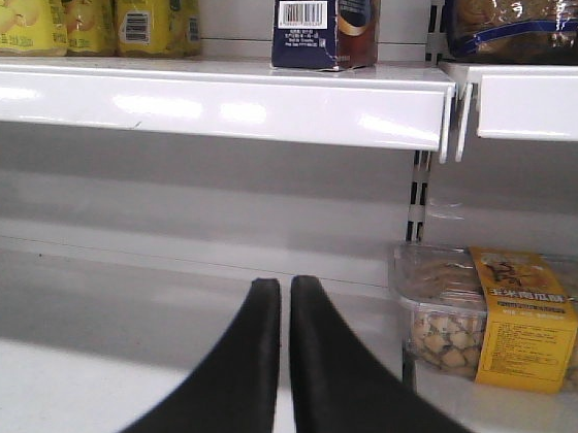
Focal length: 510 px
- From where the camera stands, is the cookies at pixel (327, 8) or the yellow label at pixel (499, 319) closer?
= cookies
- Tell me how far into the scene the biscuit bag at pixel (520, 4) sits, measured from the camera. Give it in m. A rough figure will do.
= 0.42
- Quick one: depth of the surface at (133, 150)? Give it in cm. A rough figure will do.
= 67
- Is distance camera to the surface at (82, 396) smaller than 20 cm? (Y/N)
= N
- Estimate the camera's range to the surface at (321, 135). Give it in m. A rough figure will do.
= 0.25
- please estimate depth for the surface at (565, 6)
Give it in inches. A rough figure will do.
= 16
